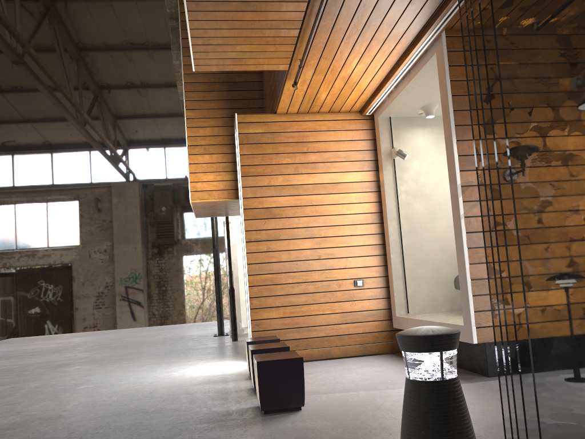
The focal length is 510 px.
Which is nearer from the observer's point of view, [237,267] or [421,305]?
[421,305]

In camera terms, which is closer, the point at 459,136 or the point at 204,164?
the point at 459,136

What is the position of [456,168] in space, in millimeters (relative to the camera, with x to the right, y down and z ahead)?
(1411, -652, 4347)

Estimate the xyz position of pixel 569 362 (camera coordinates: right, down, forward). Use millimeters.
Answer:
(937, 399, 1713)

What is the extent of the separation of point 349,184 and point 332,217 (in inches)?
18.6

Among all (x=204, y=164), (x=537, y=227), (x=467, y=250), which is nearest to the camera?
(x=537, y=227)

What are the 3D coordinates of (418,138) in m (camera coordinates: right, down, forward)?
(1.58, -1.33, 6.33)

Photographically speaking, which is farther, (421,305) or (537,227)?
(421,305)

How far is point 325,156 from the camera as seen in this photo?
6.33 m

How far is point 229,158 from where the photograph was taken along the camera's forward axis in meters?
7.36

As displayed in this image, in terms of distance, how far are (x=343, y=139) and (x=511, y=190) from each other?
185 inches

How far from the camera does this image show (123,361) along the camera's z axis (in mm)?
7501

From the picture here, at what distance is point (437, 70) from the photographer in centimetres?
498

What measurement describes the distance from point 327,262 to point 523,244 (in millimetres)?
4498

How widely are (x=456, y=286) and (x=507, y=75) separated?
441 cm

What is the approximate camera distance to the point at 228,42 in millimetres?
4406

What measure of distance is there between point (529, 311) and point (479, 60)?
95 centimetres

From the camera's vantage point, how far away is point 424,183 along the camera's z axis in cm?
628

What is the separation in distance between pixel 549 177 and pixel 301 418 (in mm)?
2391

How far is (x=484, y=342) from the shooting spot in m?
4.24

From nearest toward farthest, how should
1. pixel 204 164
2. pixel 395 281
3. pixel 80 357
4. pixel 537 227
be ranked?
pixel 537 227 < pixel 395 281 < pixel 204 164 < pixel 80 357

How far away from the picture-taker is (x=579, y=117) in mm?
1806

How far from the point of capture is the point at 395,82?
5409mm
